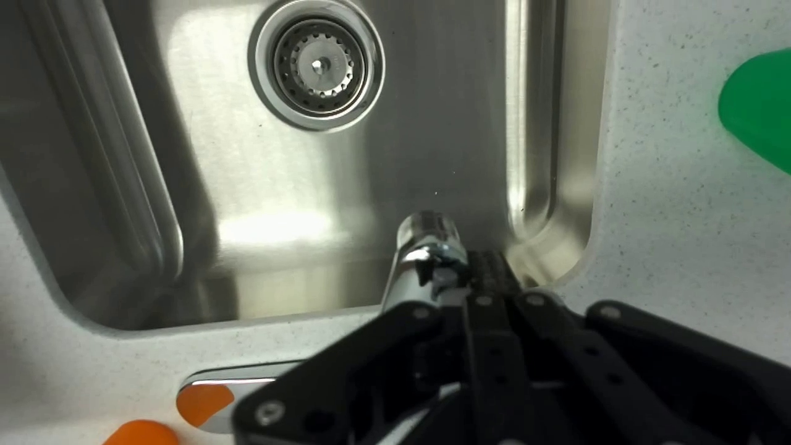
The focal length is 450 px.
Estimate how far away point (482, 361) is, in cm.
9.5
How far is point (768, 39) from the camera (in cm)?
26.5
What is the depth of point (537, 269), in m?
0.370
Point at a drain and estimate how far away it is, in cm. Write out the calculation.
Position in the image: (317, 67)
Endpoints: (251, 65), (383, 65)
Size in the image = 383 − 251 = 132 px
True size ≈ 11.9 cm
Distance = focal length × true size / size in the image = 450 × 11.9 / 132 = 40.6 cm
